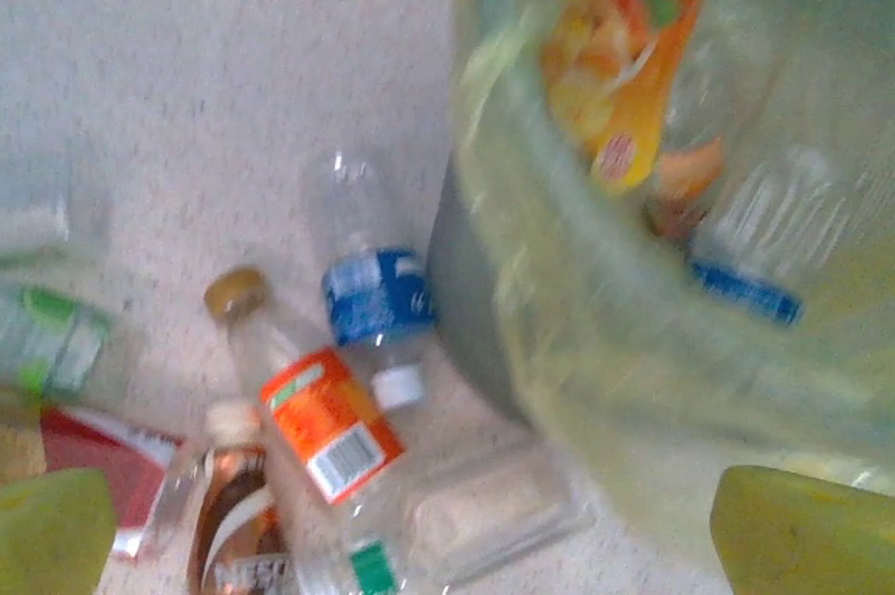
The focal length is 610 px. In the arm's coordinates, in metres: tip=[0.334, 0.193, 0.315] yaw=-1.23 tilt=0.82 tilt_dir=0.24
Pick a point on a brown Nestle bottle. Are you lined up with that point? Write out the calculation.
Brown Nestle bottle: pixel (236, 546)
Spot straight below the gripper: (363, 498)
Error right in the picture ≈ -0.065 m
Error up in the picture ≈ -0.022 m
Picture right, in the arm's axes = (cos(yaw), sin(yaw)) = (cos(-1.23), sin(-1.23)) = (0.334, -0.942)
Picture up, in the arm's axes = (-sin(yaw), cos(yaw)) = (0.942, 0.334)
Move = error right * picture right + error up * picture up = -0.065 * (0.334, -0.942) + (-0.022) * (0.942, 0.334) = (-0.042, 0.054) m
Goal = tip + move = (0.334, 0.193) + (-0.042, 0.054) = (0.292, 0.247) m
Length of the move = sqrt((-0.042)^2 + 0.054^2) = 0.068 m
Lined up (within 0.02 m)? 0.068 >= 0.02, so no
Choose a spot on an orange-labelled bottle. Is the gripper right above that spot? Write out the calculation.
Orange-labelled bottle: pixel (329, 422)
Spot straight below the gripper: (363, 498)
Error right in the picture ≈ -0.019 m
Error up in the picture ≈ 0.040 m
Picture right, in the arm's axes = (cos(yaw), sin(yaw)) = (cos(-1.23), sin(-1.23)) = (0.334, -0.942)
Picture up, in the arm's axes = (-sin(yaw), cos(yaw)) = (0.942, 0.334)
Move = error right * picture right + error up * picture up = -0.019 * (0.334, -0.942) + 0.040 * (0.942, 0.334) = (0.031, 0.031) m
Goal = tip + move = (0.334, 0.193) + (0.031, 0.031) = (0.365, 0.224) m
Length of the move = sqrt(0.031^2 + 0.031^2) = 0.044 m
Lined up (within 0.02 m)? 0.044 >= 0.02, so no
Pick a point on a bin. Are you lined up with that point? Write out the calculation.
Bin: pixel (601, 313)
Spot straight below the gripper: (363, 498)
Error right in the picture ≈ 0.044 m
Error up in the picture ≈ 0.037 m
Picture right, in the arm's axes = (cos(yaw), sin(yaw)) = (cos(-1.23), sin(-1.23)) = (0.334, -0.942)
Picture up, in the arm's axes = (-sin(yaw), cos(yaw)) = (0.942, 0.334)
Move = error right * picture right + error up * picture up = 0.044 * (0.334, -0.942) + 0.037 * (0.942, 0.334) = (0.050, -0.029) m
Goal = tip + move = (0.334, 0.193) + (0.050, -0.029) = (0.384, 0.164) m
Length of the move = sqrt(0.050^2 + (-0.029)^2) = 0.058 m
Lined up (within 0.02 m)? 0.058 >= 0.02, so no
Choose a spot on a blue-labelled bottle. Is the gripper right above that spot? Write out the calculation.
Blue-labelled bottle: pixel (376, 298)
Spot straight below the gripper: (363, 498)
Error right in the picture ≈ 0.005 m
Error up in the picture ≈ 0.107 m
Picture right, in the arm's axes = (cos(yaw), sin(yaw)) = (cos(-1.23), sin(-1.23)) = (0.334, -0.942)
Picture up, in the arm's axes = (-sin(yaw), cos(yaw)) = (0.942, 0.334)
Move = error right * picture right + error up * picture up = 0.005 * (0.334, -0.942) + 0.107 * (0.942, 0.334) = (0.102, 0.031) m
Goal = tip + move = (0.334, 0.193) + (0.102, 0.031) = (0.436, 0.224) m
Length of the move = sqrt(0.102^2 + 0.031^2) = 0.107 m
Lined up (within 0.02 m)? 0.107 >= 0.02, so no
